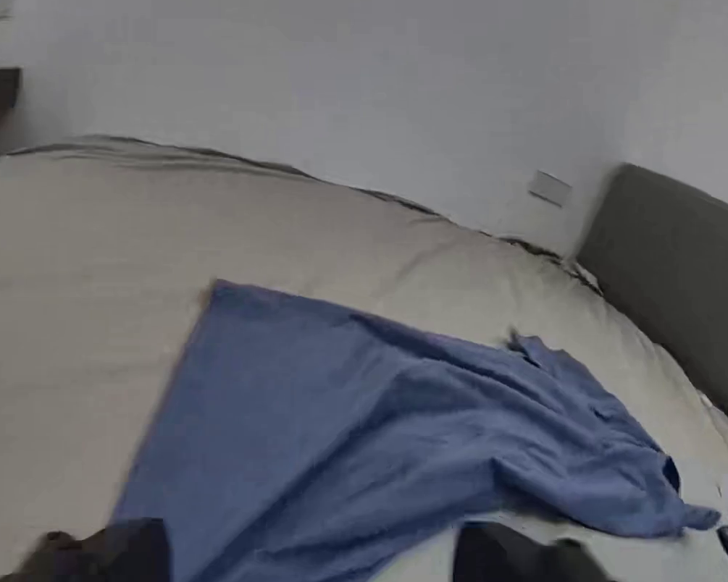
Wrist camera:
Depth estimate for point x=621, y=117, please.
1373mm
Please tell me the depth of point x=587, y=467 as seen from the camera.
413mm
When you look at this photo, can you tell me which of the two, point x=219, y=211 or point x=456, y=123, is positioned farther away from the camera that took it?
point x=456, y=123
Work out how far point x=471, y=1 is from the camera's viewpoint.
1159mm
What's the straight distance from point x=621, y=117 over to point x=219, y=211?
1547mm
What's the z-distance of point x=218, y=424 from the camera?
310mm
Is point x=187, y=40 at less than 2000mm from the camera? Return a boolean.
true
